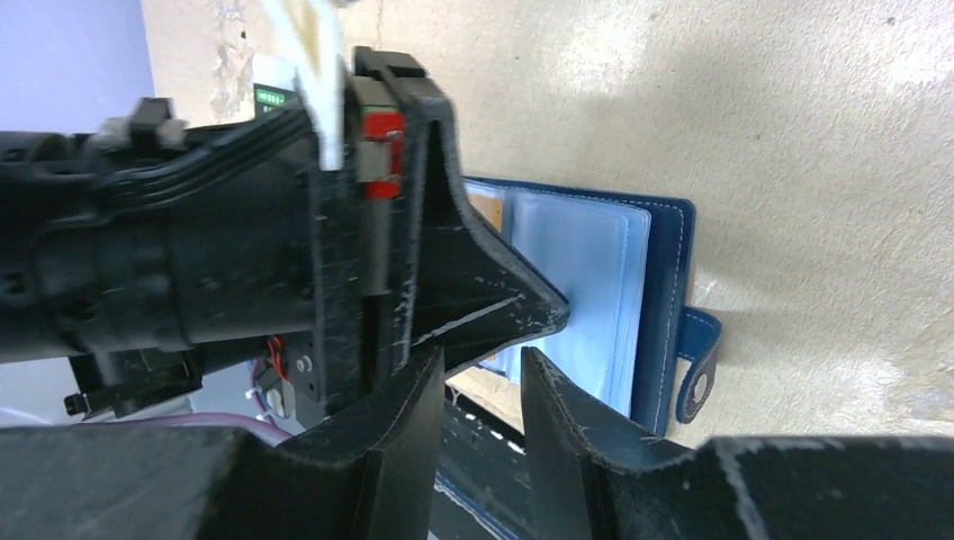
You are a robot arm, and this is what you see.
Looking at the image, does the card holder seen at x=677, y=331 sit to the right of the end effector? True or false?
true
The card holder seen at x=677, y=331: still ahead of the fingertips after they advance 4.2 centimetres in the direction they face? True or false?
false
